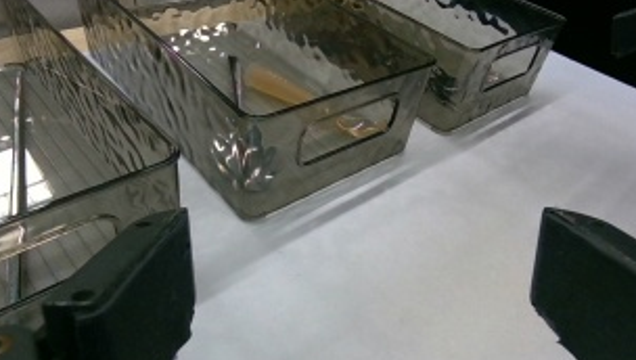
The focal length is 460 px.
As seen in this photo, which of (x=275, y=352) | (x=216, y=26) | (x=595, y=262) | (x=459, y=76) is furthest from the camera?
(x=216, y=26)

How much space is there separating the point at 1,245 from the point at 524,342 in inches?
9.65

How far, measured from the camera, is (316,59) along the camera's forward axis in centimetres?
40.6

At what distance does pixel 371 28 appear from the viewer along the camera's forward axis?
0.343m

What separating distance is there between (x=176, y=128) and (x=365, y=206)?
136mm

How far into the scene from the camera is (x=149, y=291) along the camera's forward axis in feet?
0.250

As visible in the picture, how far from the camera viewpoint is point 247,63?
426mm

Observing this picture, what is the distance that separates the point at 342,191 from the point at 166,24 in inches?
10.36

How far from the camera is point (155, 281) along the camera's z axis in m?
0.079

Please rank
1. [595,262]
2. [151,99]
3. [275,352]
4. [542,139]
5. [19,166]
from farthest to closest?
[542,139] → [151,99] → [19,166] → [275,352] → [595,262]

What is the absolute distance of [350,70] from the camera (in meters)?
0.377

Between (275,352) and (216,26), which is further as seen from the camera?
(216,26)

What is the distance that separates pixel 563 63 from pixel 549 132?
174 millimetres

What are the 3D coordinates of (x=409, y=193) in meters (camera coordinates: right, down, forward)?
(0.065, 0.010, 0.319)

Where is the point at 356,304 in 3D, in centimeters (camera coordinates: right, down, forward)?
(2.1, 6.7, 24.3)

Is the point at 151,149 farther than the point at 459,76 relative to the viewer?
No

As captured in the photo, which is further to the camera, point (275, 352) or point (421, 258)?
point (421, 258)

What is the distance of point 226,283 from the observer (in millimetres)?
243

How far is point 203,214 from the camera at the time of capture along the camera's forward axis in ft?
0.915

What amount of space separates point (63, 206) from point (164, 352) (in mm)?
115

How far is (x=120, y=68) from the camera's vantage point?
0.354m

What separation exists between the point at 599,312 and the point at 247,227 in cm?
22.0

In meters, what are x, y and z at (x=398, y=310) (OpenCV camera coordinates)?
(0.044, 0.071, 0.243)
